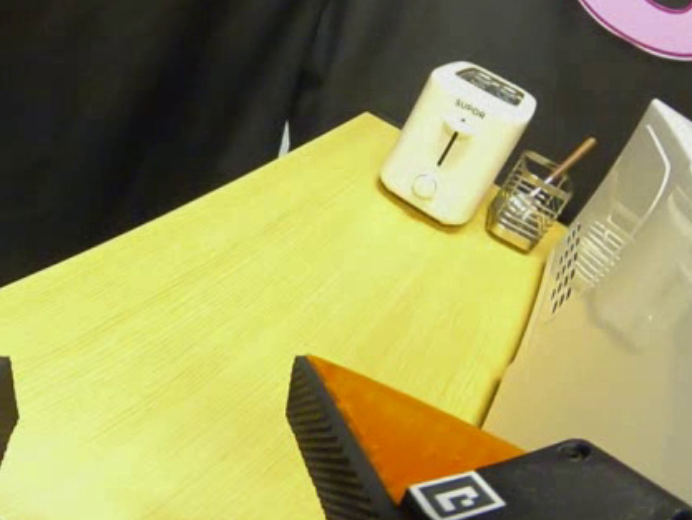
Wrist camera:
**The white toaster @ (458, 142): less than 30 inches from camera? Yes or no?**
yes

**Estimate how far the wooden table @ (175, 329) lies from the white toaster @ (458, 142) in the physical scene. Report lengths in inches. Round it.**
14 inches

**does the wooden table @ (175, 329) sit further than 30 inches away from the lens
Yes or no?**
no

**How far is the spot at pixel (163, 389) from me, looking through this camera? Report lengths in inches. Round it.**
12 inches

